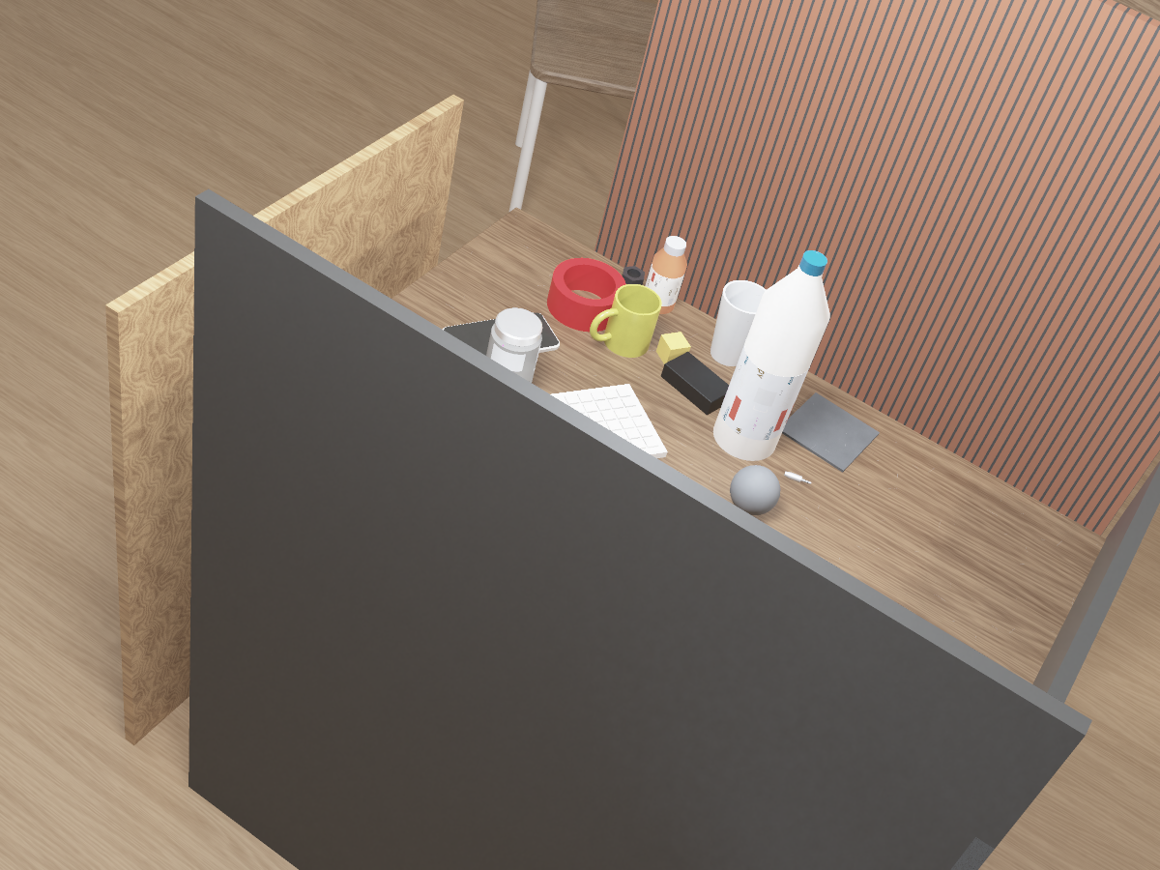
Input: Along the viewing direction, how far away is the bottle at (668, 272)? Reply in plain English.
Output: Somewhere near 204 cm.
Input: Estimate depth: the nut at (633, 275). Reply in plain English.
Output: 214 cm.
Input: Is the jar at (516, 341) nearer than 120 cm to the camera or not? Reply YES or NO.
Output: NO
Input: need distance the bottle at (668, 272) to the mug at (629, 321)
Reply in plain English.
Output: It comes to 12 cm.
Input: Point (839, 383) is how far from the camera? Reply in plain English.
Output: It's roughly 250 cm from the lens.
